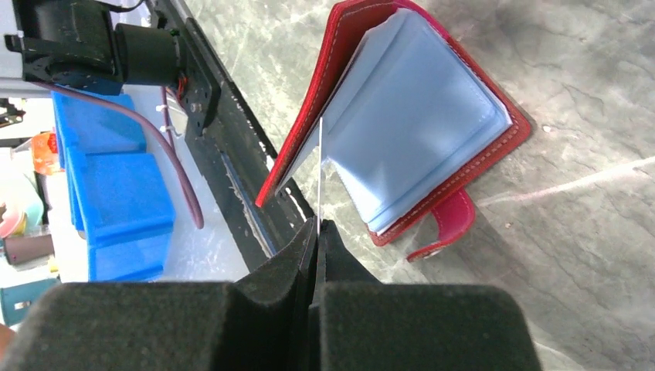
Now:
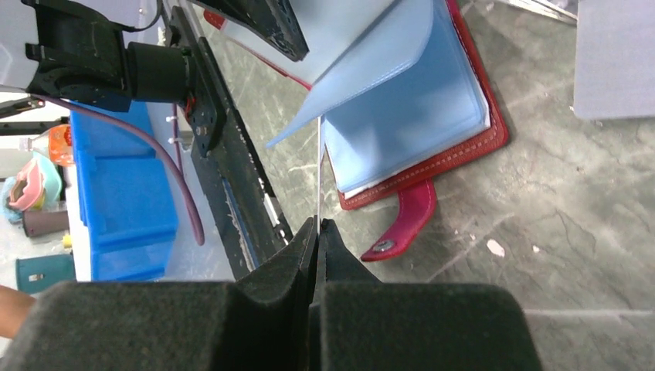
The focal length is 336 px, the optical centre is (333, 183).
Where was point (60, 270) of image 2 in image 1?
hidden
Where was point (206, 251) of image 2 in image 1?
[207, 234]
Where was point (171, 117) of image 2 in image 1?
[161, 105]
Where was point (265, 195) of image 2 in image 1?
[267, 157]
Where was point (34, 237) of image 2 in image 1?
[17, 264]
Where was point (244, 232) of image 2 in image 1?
[247, 200]
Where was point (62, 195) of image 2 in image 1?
[44, 218]
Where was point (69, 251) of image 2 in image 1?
[56, 275]
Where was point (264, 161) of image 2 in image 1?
[264, 124]
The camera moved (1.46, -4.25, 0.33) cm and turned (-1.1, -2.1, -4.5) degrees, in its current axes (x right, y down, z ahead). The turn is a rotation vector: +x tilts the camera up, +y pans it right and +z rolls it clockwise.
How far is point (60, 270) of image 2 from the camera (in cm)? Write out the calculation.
Match in image 1: hidden, so can't triangulate
Depth ≈ 214.6 cm
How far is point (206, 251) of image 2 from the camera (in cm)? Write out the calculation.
Match in image 1: (207, 234)
Lens distortion: small
Corrected for the turn = (207, 234) rotated by (1.1, 2.1, 4.5) degrees = (218, 217)
Shift in y = 217 - 251 = -34 px
Pixels from centre = 217 - 183 = 34 px
Depth = (focal length · move down - pixels from centre · move ahead) / shift = (336 · (-4.25) - 34 · 0.33) / (-34) = (-1428 - 11.22) / (-34) = -1439.22 / (-34) = 42.3 cm
